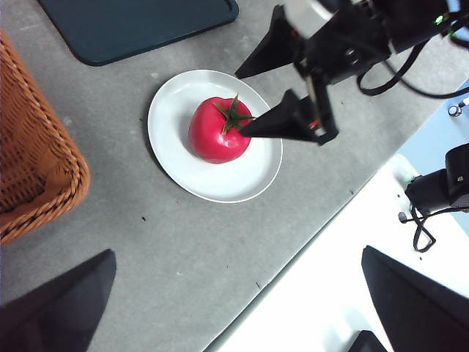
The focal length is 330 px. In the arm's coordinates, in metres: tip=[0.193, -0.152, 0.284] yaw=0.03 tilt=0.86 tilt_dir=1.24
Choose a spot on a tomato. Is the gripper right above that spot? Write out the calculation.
Tomato: pixel (218, 130)
Spot straight below the gripper: (146, 305)
Gap right in the picture ~ 0.050 m
Gap up in the picture ~ 0.183 m
Picture right, in the arm's axes = (cos(yaw), sin(yaw)) = (cos(0.03), sin(0.03)) = (1.000, 0.030)
Picture up, in the arm's axes = (-sin(yaw), cos(yaw)) = (-0.030, 1.000)
Move = gap right * picture right + gap up * picture up = 0.050 * (1.000, 0.030) + 0.183 * (-0.030, 1.000) = (0.045, 0.184) m
Target = tip + move = (0.193, -0.152) + (0.045, 0.184) = (0.238, 0.032) m
Length of the move = sqrt(0.045**2 + 0.184**2) = 0.189 m
Lined up (within 0.02 m)? 0.189 >= 0.02, so no
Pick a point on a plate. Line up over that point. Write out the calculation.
Plate: pixel (183, 165)
Spot straight below the gripper: (146, 305)
Gap right in the picture ~ 0.025 m
Gap up in the picture ~ 0.161 m
Picture right, in the arm's axes = (cos(yaw), sin(yaw)) = (cos(0.03), sin(0.03)) = (1.000, 0.030)
Picture up, in the arm's axes = (-sin(yaw), cos(yaw)) = (-0.030, 1.000)
Move = gap right * picture right + gap up * picture up = 0.025 * (1.000, 0.030) + 0.161 * (-0.030, 1.000) = (0.020, 0.162) m
Target = tip + move = (0.193, -0.152) + (0.020, 0.162) = (0.213, 0.010) m
Length of the move = sqrt(0.020**2 + 0.162**2) = 0.163 m
Lined up before moving (within 0.02 m)? 0.163 >= 0.02, so no
